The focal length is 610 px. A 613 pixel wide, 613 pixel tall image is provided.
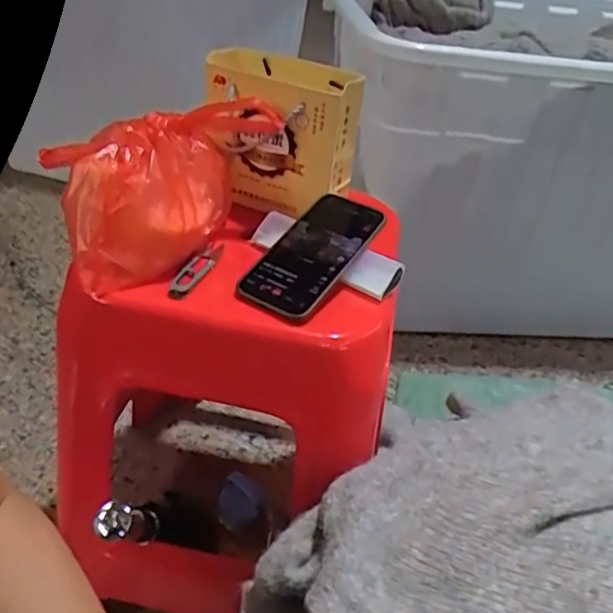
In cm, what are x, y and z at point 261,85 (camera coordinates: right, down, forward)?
(-4.3, -21.2, 58.6)

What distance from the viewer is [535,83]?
0.847 m

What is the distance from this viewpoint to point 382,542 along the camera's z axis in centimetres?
52.4

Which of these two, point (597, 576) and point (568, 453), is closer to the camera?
point (597, 576)

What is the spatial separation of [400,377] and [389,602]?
2.315 ft

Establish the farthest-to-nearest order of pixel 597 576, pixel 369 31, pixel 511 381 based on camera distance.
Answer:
pixel 511 381 > pixel 369 31 > pixel 597 576

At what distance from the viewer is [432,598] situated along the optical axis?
0.482m

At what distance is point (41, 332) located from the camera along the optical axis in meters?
1.146

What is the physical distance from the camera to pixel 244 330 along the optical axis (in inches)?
20.42

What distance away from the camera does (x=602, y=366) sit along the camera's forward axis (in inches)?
50.20

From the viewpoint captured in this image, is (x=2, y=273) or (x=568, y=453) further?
(x=2, y=273)

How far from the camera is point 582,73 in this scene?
88.2 centimetres

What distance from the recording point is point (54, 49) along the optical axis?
1.480 meters

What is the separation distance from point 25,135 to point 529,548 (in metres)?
1.497

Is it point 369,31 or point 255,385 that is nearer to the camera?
point 255,385

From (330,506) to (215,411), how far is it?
0.547m

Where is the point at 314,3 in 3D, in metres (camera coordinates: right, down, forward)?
(0.022, -0.833, 1.683)

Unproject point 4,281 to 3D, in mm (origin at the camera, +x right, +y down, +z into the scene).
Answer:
(-614, -51, 1244)

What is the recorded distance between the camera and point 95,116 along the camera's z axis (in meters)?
1.494

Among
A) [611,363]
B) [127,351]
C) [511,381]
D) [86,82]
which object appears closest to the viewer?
[127,351]

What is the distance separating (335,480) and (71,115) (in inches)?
50.90

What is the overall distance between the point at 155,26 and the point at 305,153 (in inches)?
35.14

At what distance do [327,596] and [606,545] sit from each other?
0.746ft
